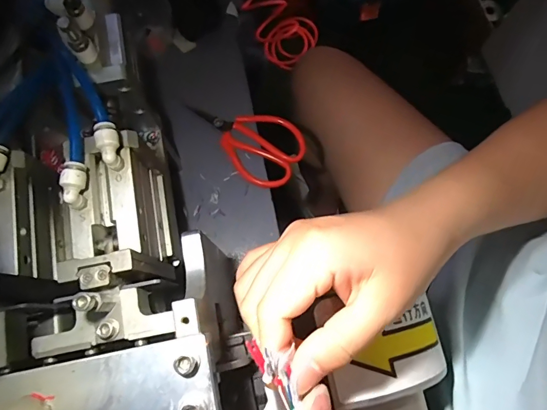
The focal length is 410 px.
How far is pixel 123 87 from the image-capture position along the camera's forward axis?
28.4 cm

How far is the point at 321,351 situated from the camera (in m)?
0.190

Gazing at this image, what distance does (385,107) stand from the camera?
0.553 metres

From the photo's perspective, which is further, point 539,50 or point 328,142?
point 539,50

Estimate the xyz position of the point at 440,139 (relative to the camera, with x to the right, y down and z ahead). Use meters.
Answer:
(0.221, -0.086, 0.543)

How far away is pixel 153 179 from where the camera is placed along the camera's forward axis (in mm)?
305

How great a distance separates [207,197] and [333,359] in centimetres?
25.8

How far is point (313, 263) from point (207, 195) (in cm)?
24.4

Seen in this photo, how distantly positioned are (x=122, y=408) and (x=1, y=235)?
13.5 centimetres

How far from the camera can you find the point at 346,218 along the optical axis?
20.5 centimetres

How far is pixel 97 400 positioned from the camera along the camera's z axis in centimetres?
17.7

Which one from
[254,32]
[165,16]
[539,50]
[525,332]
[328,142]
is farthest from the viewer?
[254,32]

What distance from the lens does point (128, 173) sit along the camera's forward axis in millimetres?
251

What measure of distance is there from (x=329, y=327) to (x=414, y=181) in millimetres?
315

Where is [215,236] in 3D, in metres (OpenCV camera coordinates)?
(-0.058, 0.031, 0.410)

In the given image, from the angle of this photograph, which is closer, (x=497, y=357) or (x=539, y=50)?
(x=497, y=357)

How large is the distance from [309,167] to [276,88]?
1.565ft

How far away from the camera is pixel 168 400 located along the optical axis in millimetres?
176

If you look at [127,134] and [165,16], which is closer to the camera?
[127,134]

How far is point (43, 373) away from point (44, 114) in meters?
0.212

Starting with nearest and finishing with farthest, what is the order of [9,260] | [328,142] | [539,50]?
[9,260]
[328,142]
[539,50]

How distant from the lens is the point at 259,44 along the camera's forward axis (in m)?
1.040

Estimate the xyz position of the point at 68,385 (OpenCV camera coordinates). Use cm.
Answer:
(-8.9, 7.8, 17.8)
